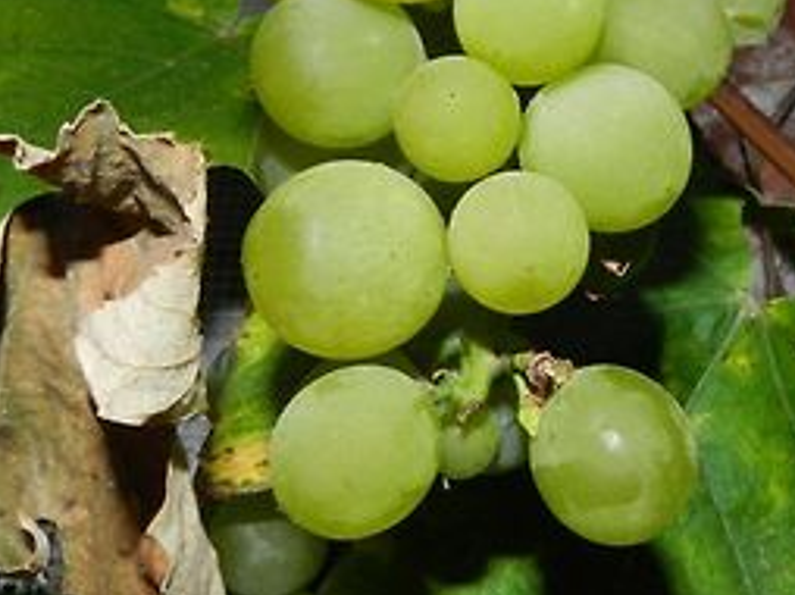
the green grape at column 345, row 258 width, estimated:
2.2 cm
spatial distance the bunch of green grapes at column 477, row 108 to the green grape leaf at column 82, row 48:
7.6 cm
greater camera distance (the green grape leaf at column 82, row 48, the green grape at column 345, row 258):
the green grape leaf
